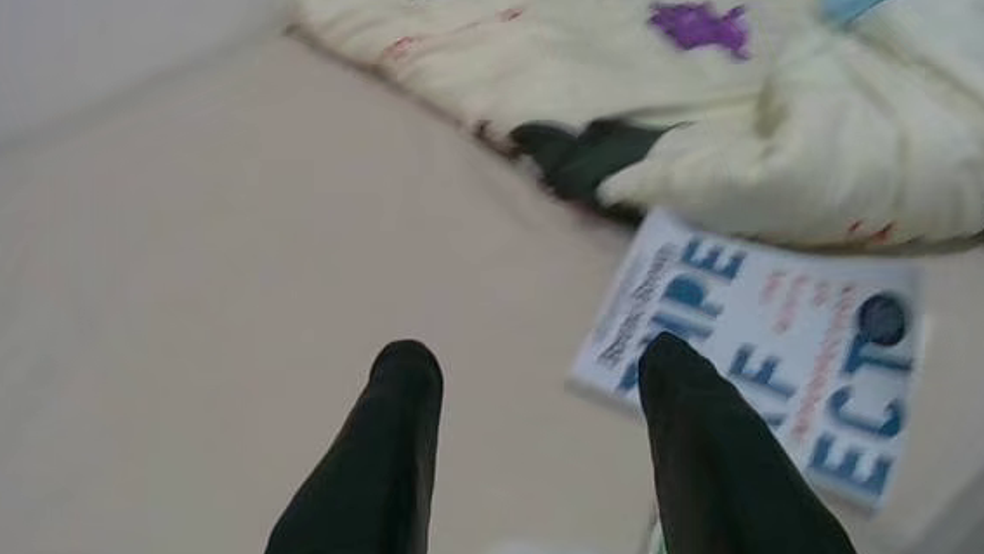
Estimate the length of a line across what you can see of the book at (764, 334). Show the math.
Physical size ≈ 18.8 cm
Endpoints: (618, 272), (908, 396)
Apparent size = √((908 - 618)² + (396 - 272)²) = 315 px
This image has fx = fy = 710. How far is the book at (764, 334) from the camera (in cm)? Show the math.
Distance from the camera = focal length · physical size / apparent size = 710 · 18.8 / 315 = 42.4 cm
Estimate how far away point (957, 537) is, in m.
0.40
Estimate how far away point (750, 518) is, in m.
0.07
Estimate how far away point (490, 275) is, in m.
0.54
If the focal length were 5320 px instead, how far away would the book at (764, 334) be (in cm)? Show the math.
Distance from the camera = focal length · physical size / apparent size = 5320 · 18.8 / 315 = 317.5 cm
